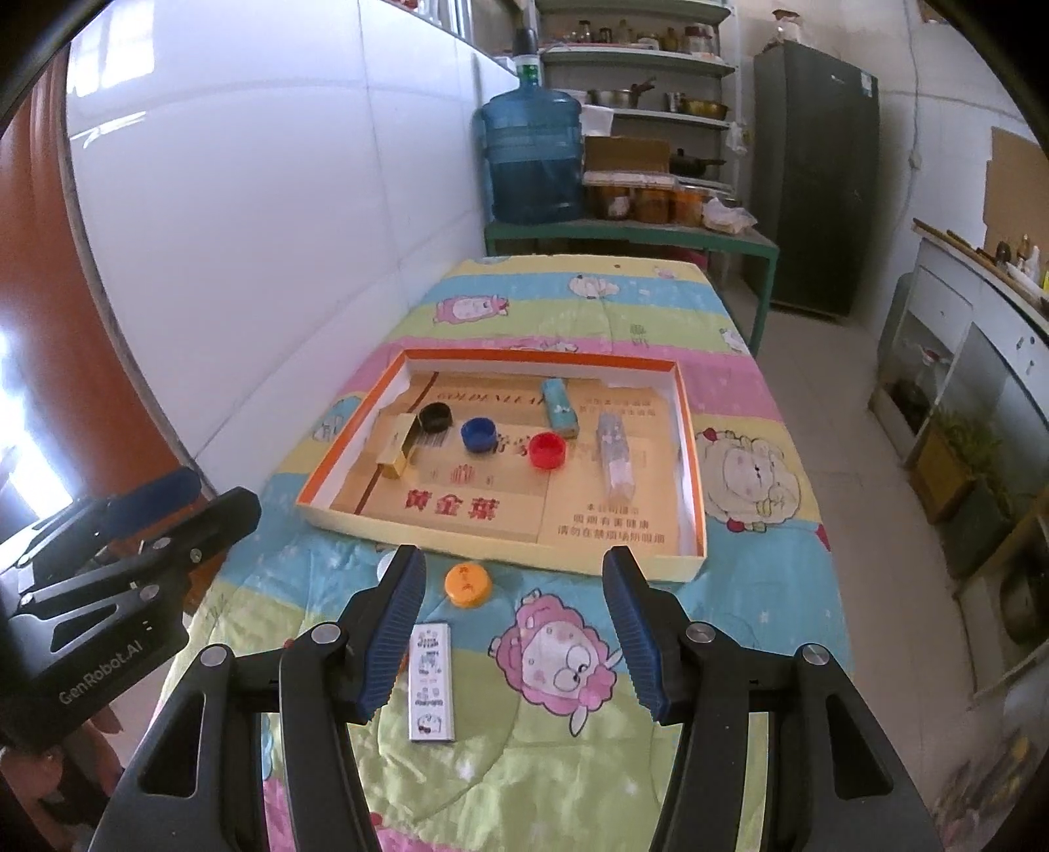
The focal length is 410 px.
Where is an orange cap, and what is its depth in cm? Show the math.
Position in the image: (467, 584)
Edge pixels: (444, 585), (492, 585)
Size in the image = 492 - 444 = 48 px
True size ≈ 3.1 cm
Depth = focal length · true size / size in the image = 410 · 3.1 / 48 = 26.5 cm
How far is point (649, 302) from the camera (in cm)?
56.1
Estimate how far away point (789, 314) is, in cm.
167.4
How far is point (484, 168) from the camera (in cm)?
90.1
